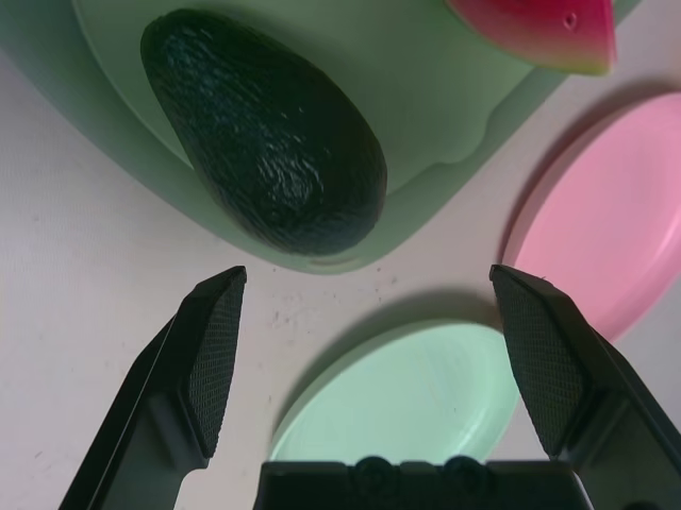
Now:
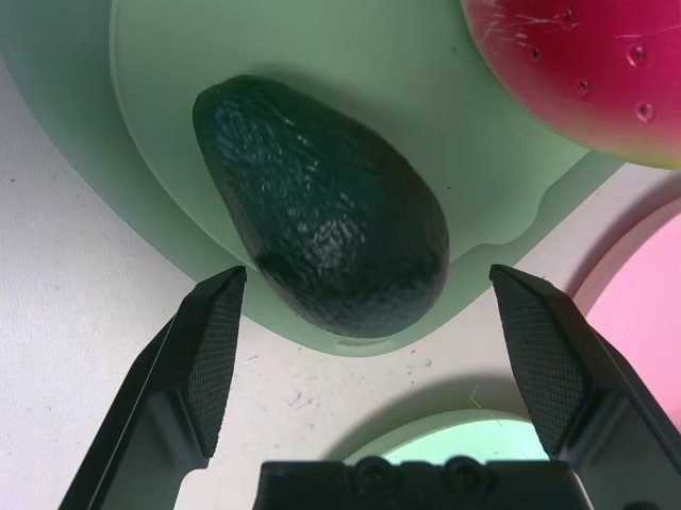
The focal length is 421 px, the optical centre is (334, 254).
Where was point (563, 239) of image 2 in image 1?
[509, 157]
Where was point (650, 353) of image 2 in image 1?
[589, 261]
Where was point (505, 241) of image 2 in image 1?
[458, 160]
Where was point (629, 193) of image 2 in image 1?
[566, 112]
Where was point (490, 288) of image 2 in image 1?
[445, 206]
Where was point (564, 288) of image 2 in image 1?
[512, 204]
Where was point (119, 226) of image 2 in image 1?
[93, 154]
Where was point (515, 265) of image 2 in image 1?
[467, 183]
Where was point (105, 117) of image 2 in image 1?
[69, 40]
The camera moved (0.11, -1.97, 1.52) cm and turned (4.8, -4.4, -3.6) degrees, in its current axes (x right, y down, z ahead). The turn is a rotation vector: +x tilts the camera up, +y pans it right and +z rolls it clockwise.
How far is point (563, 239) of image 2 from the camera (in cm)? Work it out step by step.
Same point in image 1: (509, 157)
Lens distortion: small
With the camera's turn undone = (509, 157) rotated by (-4.8, 4.4, 3.6) degrees = (550, 203)
Parallax in y = 203 - 239 = -36 px
Pixels from centre = 203 - 254 = -51 px
Depth = (focal length * move down - pixels from centre * move ahead) / parallax = (421 * (-1.97) - (-51) * 1.52) / (-36) = (-829.37 - (-77.52)) / (-36) = -751.85 / (-36) = 20.9 cm
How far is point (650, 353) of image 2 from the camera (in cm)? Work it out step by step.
Same point in image 1: (589, 261)
Lens distortion: small
With the camera's turn undone = (589, 261) rotated by (-4.8, 4.4, 3.6) degrees = (635, 316)
Parallax in y = 316 - 353 = -37 px
Pixels from centre = 316 - 254 = 62 px
Depth = (focal length * move down - pixels from centre * move ahead) / parallax = (421 * (-1.97) - 62 * 1.52) / (-37) = (-829.37 - 94.24) / (-37) = -923.61 / (-37) = 25.0 cm
